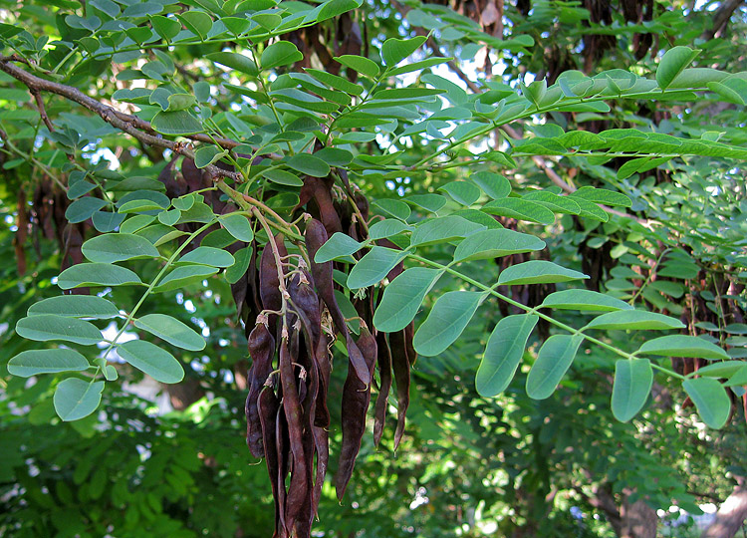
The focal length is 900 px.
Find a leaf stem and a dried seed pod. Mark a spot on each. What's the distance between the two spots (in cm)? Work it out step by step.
Leaf stem: pixel (533, 311), depth ≈ 37.6 cm
Dried seed pod: pixel (292, 436), depth ≈ 38.2 cm
Offset in the image plane ≈ 11.4 cm
Depth offset = 38.2 − 37.6 = 0.6 cm
Distance = √(offset in the image plane² + depth offset²) = √(11.4² + 0.6²) = 11.4 cm
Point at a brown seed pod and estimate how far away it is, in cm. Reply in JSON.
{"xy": [355, 412], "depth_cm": 41.9}
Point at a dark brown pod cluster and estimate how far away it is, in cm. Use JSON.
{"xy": [311, 363], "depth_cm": 39.1}
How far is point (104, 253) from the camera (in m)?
0.421
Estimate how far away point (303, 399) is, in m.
0.390
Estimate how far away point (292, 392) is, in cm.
38.5
